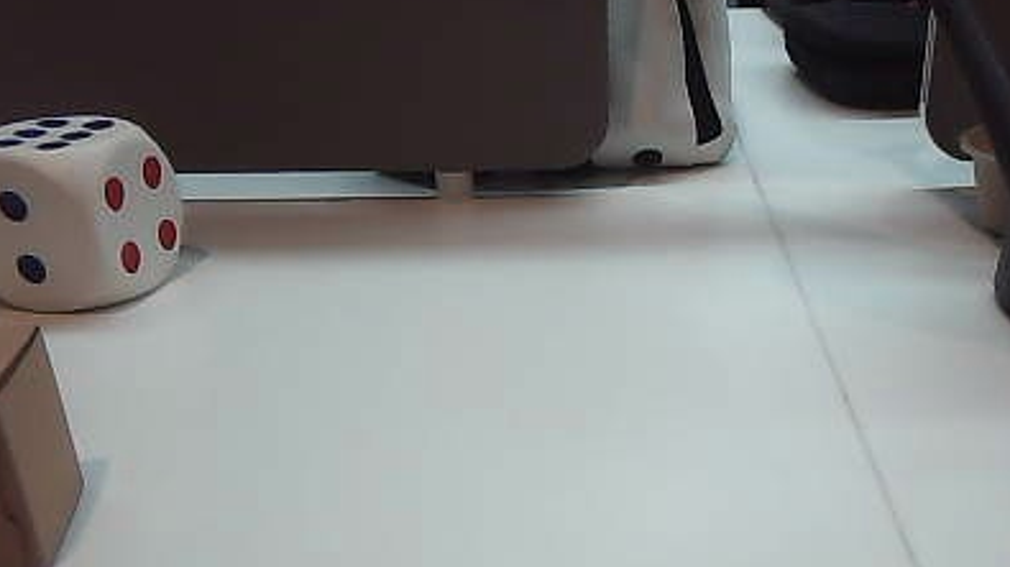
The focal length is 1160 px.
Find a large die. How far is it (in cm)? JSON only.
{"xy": [65, 210], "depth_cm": 56.4}
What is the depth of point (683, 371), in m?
0.533
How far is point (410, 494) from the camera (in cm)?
43.9
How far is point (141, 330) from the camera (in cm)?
57.4
